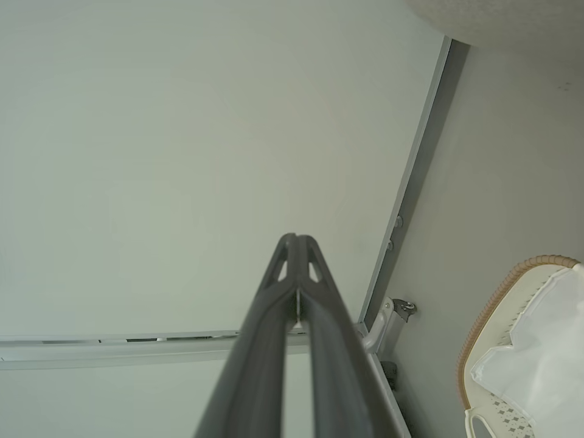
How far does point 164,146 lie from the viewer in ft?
2.12

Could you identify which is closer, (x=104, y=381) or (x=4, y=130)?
(x=4, y=130)

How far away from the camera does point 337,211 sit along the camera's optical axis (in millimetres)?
794

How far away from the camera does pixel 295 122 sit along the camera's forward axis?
26.07 inches

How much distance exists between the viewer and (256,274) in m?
0.86

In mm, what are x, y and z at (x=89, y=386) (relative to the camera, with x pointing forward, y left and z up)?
(724, 506, -420)

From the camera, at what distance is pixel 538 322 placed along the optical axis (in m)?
0.41

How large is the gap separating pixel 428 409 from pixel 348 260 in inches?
16.92

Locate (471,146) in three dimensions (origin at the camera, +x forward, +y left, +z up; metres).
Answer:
(0.640, -0.384, 0.154)

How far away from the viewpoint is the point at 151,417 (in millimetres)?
687

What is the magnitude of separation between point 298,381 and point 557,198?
0.71 m

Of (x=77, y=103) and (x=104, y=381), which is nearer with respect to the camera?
(x=77, y=103)

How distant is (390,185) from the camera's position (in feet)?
2.54

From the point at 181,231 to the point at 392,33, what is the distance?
2.128 feet

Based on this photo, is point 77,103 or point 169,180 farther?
point 169,180

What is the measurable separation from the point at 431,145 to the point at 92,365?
41.80 inches

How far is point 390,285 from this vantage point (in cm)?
97.3

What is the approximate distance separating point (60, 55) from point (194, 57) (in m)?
0.24

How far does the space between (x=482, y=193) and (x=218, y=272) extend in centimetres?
66.6

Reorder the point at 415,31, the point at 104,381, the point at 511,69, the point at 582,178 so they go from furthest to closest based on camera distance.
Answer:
the point at 104,381 → the point at 415,31 → the point at 511,69 → the point at 582,178

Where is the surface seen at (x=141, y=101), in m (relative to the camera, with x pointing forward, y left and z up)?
(0.595, 0.304, 0.237)

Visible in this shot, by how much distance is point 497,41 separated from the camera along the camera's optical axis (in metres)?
0.30

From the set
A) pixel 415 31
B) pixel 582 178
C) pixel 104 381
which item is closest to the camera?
pixel 582 178
